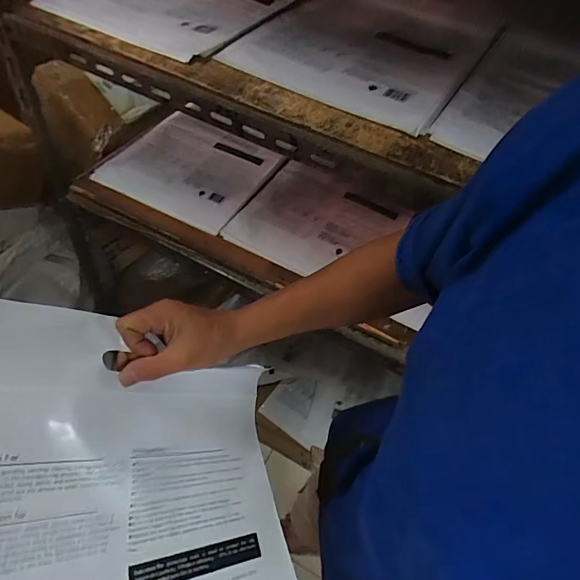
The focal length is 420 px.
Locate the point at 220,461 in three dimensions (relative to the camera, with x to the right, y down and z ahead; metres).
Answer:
(-0.072, 0.177, 0.443)

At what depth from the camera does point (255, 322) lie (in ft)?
1.39

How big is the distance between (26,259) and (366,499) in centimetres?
91.5

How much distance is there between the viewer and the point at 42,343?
0.36m

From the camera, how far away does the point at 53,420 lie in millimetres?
349

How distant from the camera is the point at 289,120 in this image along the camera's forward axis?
1.710ft

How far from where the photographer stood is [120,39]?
2.019ft

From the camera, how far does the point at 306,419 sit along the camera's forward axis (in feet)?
4.35

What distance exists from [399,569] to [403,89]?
557 mm

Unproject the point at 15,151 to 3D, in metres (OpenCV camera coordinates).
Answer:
(-0.529, -0.268, 0.833)

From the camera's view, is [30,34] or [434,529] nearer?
[434,529]

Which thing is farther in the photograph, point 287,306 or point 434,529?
point 287,306

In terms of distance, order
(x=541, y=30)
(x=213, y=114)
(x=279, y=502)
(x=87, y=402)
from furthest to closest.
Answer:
(x=279, y=502)
(x=541, y=30)
(x=213, y=114)
(x=87, y=402)

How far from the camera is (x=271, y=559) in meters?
0.41

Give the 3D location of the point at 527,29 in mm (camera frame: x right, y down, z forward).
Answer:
(427, -468, 738)

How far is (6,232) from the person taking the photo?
2.894ft

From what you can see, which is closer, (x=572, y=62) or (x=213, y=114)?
(x=213, y=114)

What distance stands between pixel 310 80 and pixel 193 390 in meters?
0.43

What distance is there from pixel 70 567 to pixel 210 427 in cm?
16.5

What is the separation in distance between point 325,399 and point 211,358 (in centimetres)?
98.0

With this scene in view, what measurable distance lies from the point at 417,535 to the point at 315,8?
2.590 ft

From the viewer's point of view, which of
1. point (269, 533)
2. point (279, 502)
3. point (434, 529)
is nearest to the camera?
point (434, 529)

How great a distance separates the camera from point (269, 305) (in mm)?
434
